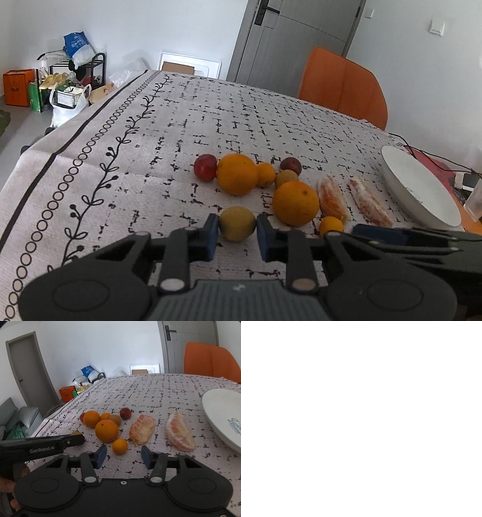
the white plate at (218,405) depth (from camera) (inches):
7.4
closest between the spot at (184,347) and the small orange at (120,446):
small orange at (120,446)
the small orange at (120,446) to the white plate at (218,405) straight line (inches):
9.3
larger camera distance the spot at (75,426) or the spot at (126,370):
spot at (126,370)
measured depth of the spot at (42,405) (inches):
83.6
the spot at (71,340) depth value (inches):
60.8
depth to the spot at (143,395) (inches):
11.9
